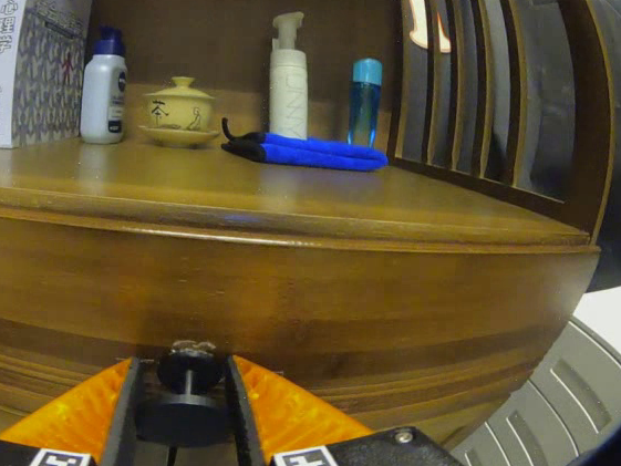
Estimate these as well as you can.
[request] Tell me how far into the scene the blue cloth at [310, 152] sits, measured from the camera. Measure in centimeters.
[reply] ~33 centimetres
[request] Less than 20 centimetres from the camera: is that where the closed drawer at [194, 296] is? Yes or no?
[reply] Yes
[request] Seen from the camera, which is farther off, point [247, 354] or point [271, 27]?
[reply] Point [271, 27]
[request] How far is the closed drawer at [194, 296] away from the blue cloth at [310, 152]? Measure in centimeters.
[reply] ~23 centimetres
